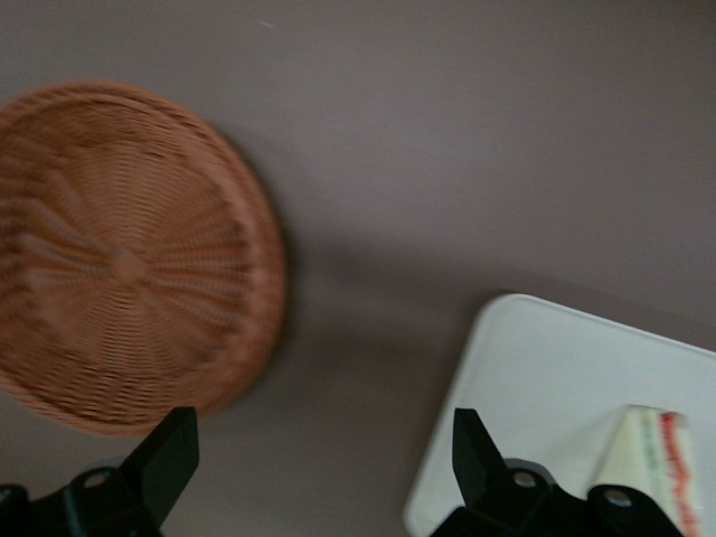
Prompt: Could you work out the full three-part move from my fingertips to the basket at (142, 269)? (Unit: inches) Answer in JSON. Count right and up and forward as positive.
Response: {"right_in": -7.2, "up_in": 0.8, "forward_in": 9.2}

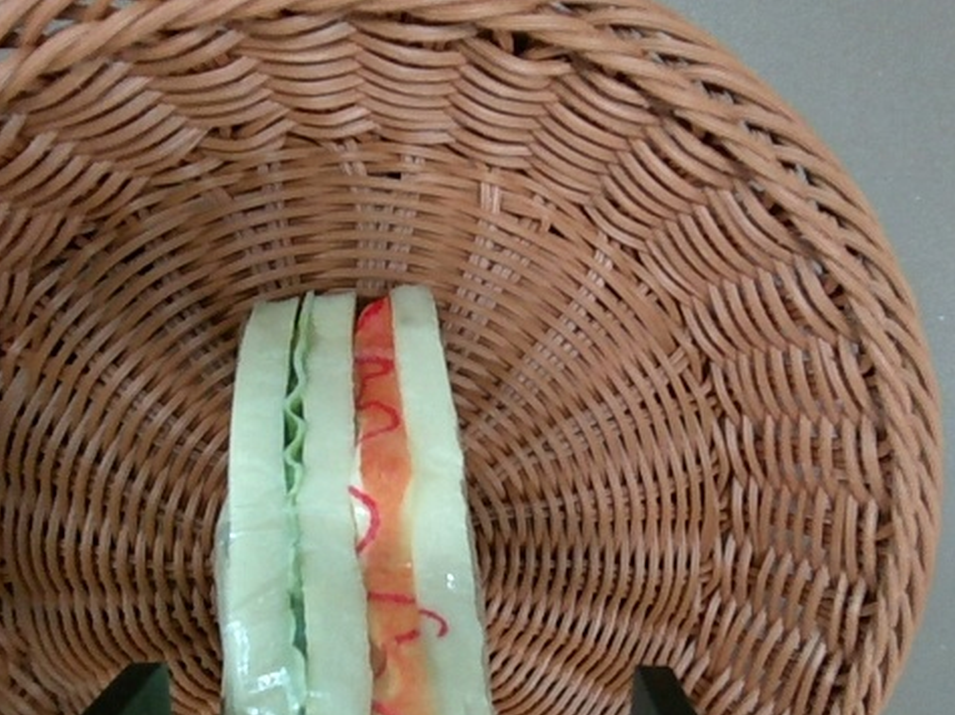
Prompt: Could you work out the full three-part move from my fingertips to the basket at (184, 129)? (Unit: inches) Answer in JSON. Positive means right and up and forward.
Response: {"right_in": -2.1, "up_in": 4.6, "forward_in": 1.5}

